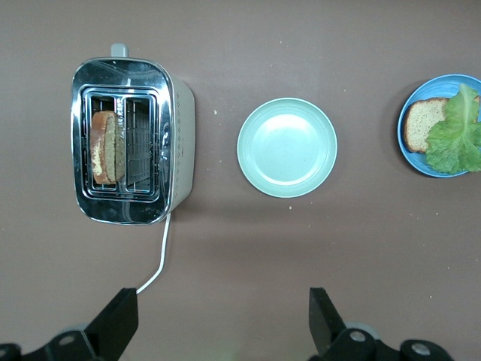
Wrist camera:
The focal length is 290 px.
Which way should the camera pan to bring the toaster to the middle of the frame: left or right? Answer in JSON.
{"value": "left"}
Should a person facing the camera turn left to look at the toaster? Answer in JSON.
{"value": "no"}
